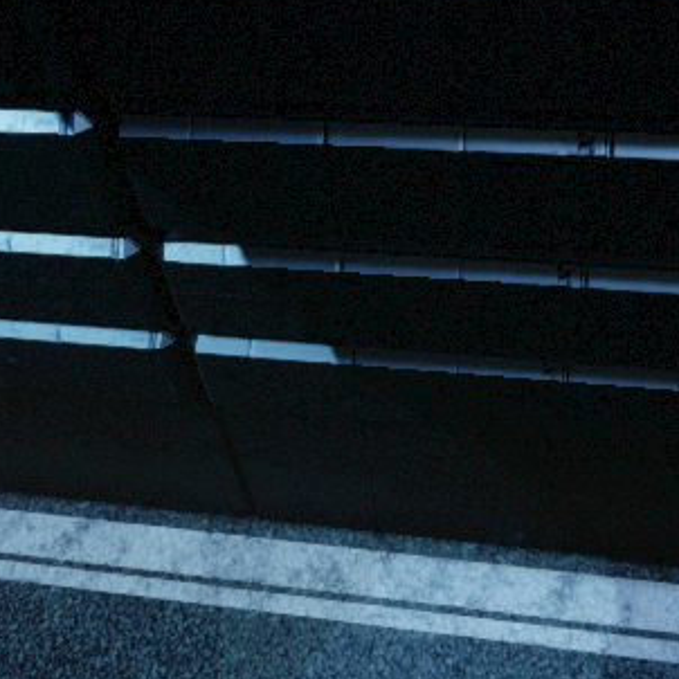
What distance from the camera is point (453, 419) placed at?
18.0 ft

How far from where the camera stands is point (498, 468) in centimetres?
629

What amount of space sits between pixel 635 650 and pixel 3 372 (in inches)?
235

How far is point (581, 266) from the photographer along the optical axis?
13.8 feet

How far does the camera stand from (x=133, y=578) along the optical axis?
7646 mm

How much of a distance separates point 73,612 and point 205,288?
168 inches

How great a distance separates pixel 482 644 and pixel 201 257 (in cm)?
451

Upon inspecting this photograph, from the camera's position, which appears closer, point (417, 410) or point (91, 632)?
point (417, 410)

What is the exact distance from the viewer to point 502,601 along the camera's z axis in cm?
706

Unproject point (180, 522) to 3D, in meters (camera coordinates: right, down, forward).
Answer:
(-1.62, 1.88, 7.98)

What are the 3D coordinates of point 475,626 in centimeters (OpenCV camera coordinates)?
(130, 263, 695)

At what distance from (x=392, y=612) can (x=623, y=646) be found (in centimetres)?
212

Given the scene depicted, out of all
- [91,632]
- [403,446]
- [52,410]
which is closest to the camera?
[403,446]

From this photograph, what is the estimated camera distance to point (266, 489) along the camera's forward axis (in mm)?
7298

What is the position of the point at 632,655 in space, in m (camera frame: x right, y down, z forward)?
(2.66, 2.80, 6.62)

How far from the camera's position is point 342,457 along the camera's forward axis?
21.7 ft

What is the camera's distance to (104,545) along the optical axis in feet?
26.0

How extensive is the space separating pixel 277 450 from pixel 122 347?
1832 millimetres

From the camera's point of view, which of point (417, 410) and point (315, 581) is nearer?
point (417, 410)

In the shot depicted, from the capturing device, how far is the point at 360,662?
688 centimetres

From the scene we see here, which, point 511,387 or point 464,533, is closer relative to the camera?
point 511,387

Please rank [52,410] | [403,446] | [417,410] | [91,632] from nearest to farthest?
1. [417,410]
2. [403,446]
3. [52,410]
4. [91,632]

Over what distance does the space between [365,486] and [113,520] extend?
2909 mm
